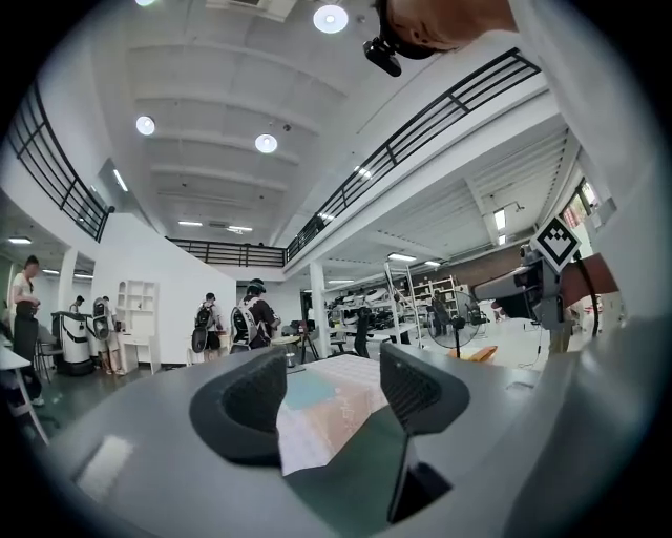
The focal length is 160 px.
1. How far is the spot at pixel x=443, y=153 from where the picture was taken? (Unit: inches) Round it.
55 inches
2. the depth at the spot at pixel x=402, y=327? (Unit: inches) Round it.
86 inches
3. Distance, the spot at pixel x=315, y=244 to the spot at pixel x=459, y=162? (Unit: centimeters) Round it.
304 centimeters
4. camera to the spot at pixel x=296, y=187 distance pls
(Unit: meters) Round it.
5.61 meters
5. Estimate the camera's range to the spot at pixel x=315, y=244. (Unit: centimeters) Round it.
362 centimeters
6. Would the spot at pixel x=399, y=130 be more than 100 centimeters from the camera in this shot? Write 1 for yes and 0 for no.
1
